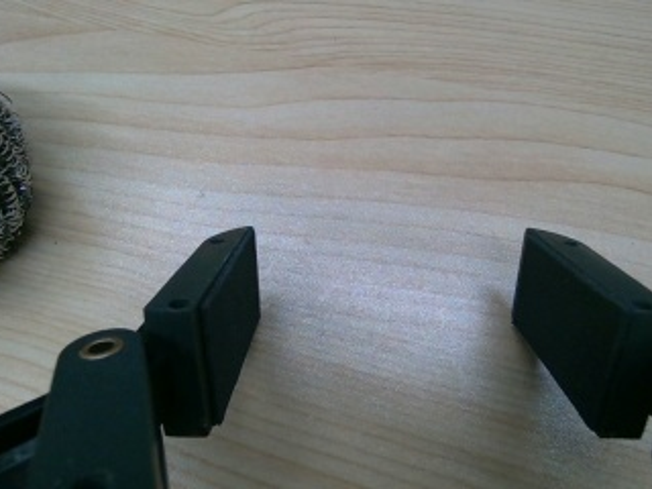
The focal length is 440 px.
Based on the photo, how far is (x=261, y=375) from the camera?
0.346 ft

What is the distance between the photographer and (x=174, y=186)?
0.131 metres

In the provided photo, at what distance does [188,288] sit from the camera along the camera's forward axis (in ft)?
0.233

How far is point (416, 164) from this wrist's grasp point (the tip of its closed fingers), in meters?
0.038

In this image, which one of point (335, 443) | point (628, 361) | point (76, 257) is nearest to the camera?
point (628, 361)

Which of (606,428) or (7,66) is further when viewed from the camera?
(7,66)

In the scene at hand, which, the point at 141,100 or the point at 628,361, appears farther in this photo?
the point at 141,100

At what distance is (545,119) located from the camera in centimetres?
13.7

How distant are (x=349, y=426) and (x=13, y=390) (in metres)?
0.079

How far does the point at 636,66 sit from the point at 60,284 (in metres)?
0.192

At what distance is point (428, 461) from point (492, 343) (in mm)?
31

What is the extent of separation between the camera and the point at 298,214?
125 mm

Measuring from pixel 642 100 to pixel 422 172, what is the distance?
0.080 m

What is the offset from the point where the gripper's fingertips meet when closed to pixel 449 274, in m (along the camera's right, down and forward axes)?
(0.017, 0.001, 0.003)

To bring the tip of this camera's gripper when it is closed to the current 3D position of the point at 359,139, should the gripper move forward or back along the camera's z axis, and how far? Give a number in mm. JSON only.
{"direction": "forward", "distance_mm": 25}

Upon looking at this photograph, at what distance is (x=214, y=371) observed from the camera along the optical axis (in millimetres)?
70

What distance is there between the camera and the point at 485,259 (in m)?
0.116

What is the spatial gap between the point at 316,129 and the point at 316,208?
29 mm

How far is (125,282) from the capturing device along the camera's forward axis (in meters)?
0.118

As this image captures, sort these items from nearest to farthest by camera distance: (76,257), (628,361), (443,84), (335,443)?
(628,361) → (335,443) → (76,257) → (443,84)

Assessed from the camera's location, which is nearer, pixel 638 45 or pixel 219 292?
pixel 219 292

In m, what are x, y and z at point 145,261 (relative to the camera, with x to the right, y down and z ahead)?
(-0.048, 0.005, 0.120)

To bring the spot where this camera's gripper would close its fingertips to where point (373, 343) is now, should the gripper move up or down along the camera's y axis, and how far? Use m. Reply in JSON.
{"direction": "down", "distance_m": 0.018}

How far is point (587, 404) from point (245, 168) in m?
0.104

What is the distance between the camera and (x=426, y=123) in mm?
138

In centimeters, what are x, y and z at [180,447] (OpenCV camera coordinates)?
(-3.1, 4.4, 9.7)

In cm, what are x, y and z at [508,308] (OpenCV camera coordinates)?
(4.6, 1.6, 10.9)
